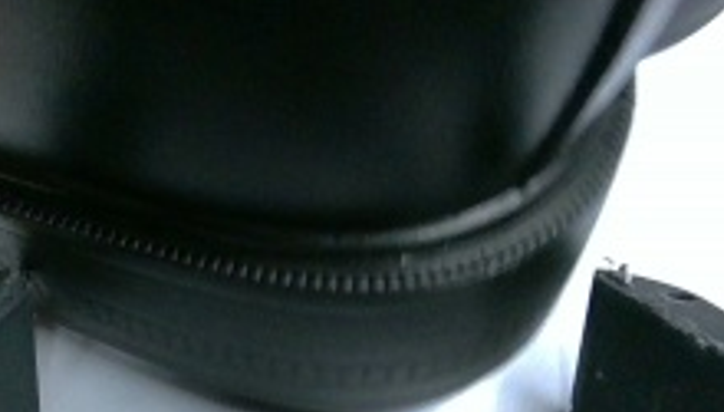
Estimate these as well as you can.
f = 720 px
Measured point to point, the surface at <189, 294> and the surface at <189, 80> are 2.4cm apart.
Measured point to point, the surface at <406, 149> and the surface at <162, 400> are 6.5cm apart.
Measured point to point, the surface at <584, 130> and the surface at <584, 186> are 0.8cm apart.
The estimated depth of the surface at <584, 186> from the camera is 8.6cm.
